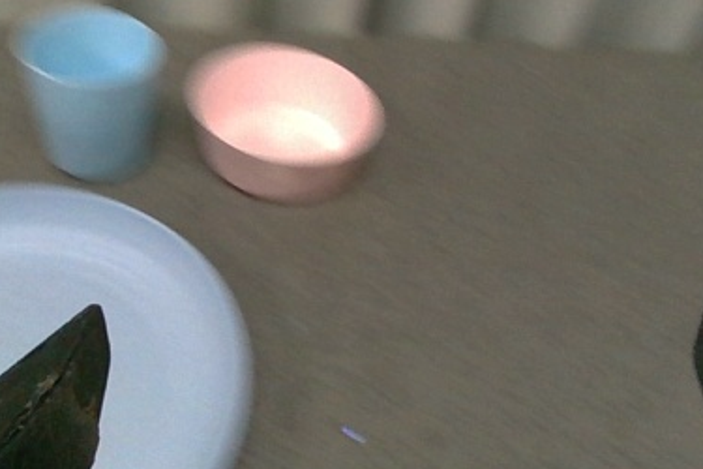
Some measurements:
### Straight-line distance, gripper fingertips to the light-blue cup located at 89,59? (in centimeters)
roughly 40.0 centimeters

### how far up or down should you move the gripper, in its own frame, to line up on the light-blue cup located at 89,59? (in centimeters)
10.8 centimeters down

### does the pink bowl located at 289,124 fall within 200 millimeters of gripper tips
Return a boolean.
false

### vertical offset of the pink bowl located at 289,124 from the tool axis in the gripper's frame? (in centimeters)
17.4 centimeters down

